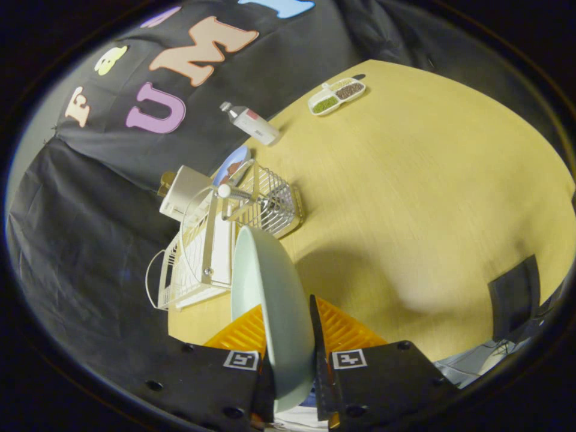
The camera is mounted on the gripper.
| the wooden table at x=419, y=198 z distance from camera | 7 inches. |
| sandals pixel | Not visible. |
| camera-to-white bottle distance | 17 inches. |
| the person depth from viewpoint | Person not found. |
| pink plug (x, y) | No pink plug visible. |
